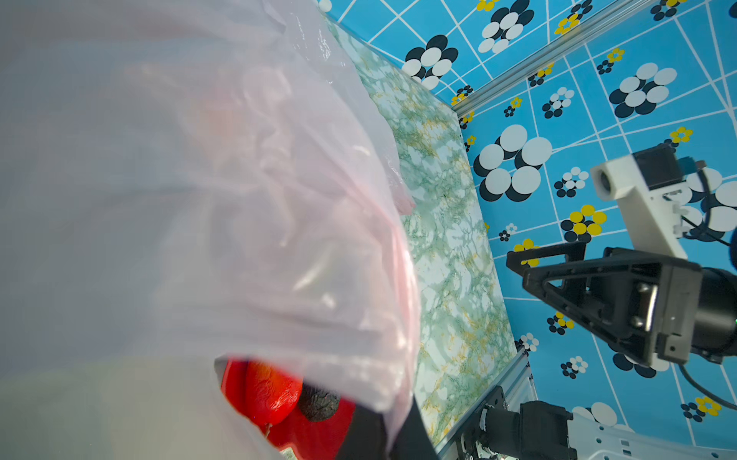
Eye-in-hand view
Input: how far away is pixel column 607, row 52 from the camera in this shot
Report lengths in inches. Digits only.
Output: 25.7
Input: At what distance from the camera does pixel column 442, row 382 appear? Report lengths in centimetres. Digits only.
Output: 45.1
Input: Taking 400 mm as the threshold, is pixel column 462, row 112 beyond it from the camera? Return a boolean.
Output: true
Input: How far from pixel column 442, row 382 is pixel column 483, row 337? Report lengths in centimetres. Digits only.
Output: 19.8
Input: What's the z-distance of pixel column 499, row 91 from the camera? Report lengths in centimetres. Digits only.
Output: 81.8
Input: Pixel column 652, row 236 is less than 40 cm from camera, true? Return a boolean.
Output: true
